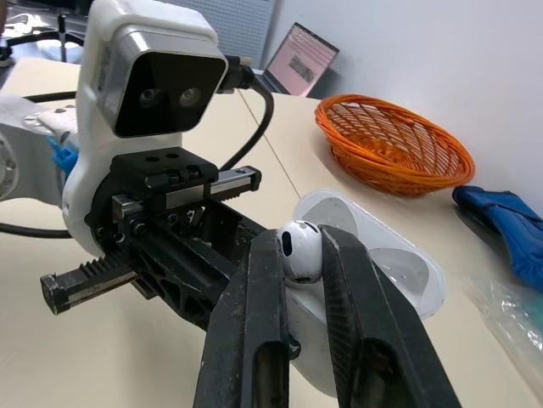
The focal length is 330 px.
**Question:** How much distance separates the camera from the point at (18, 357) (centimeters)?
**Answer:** 23.4 centimeters

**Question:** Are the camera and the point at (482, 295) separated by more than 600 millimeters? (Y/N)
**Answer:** N

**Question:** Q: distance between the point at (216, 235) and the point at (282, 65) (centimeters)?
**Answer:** 104.0 centimeters

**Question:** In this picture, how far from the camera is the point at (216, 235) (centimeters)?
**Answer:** 16.2 centimeters

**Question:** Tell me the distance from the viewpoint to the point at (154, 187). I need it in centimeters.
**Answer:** 13.3 centimeters

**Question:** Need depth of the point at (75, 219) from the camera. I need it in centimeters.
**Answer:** 15.2 centimeters

